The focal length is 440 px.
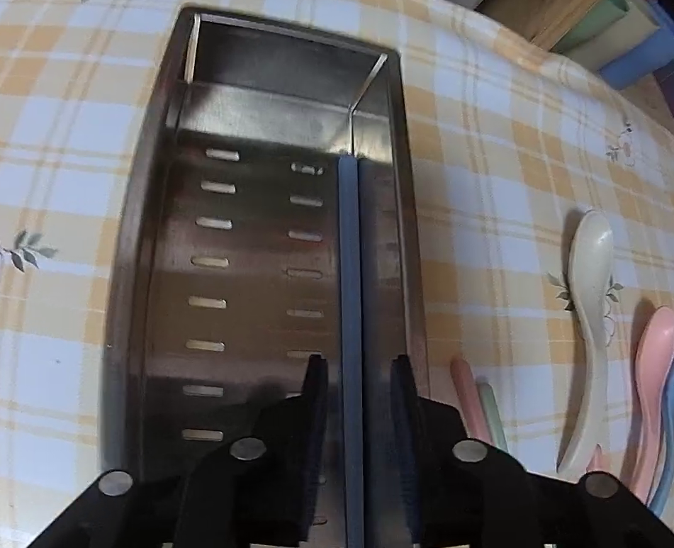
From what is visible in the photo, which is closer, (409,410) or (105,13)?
(409,410)

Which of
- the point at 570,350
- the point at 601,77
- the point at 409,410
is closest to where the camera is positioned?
the point at 409,410

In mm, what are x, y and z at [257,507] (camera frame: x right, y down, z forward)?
(-14, 41, 68)

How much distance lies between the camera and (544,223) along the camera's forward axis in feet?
0.754

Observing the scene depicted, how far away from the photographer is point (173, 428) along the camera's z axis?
5.43 inches

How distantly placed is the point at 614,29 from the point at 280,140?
328 millimetres

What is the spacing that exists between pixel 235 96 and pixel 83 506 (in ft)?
0.579

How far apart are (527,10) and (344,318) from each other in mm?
266

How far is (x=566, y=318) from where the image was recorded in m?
0.214

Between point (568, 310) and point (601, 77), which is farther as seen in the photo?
point (601, 77)

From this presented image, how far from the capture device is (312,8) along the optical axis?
21.8cm

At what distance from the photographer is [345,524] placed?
0.146m

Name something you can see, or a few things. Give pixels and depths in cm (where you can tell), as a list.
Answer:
- blue chopstick (351, 316): 17.0 cm
- steel utensil tray (147, 238)

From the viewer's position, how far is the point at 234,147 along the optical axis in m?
0.179

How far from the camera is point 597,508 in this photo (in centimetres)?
5.8

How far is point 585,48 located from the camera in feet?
1.056

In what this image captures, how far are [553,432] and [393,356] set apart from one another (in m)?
0.113

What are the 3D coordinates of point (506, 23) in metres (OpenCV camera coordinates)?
(0.129, -0.191, 0.277)
